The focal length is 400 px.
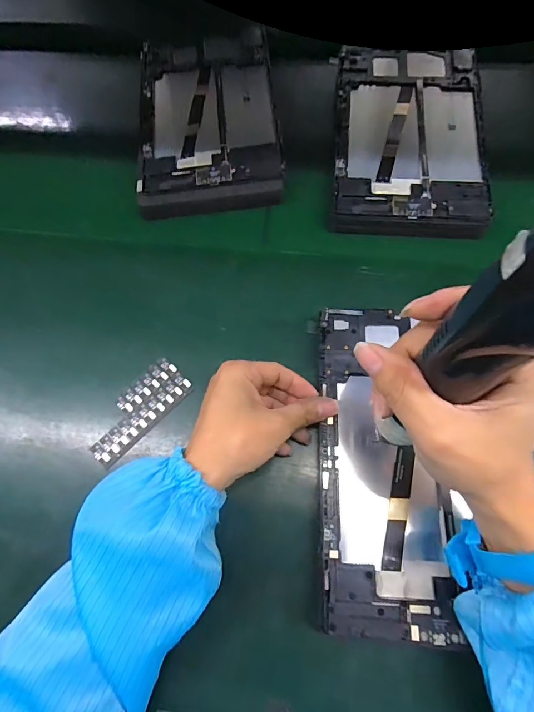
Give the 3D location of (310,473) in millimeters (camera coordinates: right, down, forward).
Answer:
(36, 97, 329)

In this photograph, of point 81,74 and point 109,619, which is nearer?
point 109,619

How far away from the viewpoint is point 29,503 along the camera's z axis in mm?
338

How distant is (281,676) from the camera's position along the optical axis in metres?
0.285

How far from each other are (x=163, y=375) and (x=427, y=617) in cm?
27.2

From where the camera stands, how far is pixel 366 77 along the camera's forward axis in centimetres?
43.6

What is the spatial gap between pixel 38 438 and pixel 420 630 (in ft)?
1.088

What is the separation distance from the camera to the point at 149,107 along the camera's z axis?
1.471ft

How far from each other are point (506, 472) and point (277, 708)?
0.771ft

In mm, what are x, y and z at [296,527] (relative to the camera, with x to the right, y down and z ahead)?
(23, 137, 319)

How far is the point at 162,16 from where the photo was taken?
40.16 inches

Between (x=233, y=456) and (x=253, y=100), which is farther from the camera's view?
(x=253, y=100)

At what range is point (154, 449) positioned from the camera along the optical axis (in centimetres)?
34.0

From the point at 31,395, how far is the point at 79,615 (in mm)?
200

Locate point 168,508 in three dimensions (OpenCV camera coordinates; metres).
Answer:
(-0.061, 0.093, 0.244)

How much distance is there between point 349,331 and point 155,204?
0.236 metres

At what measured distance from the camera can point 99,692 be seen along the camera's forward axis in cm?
23.1

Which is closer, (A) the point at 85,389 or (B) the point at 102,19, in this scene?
(A) the point at 85,389

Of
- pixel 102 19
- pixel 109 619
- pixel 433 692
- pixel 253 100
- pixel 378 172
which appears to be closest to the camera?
pixel 109 619

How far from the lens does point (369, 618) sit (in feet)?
0.881

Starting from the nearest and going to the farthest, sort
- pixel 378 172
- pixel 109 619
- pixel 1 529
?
pixel 109 619 → pixel 1 529 → pixel 378 172

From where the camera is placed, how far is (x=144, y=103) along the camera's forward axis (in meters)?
0.449

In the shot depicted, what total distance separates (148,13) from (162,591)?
1.281m
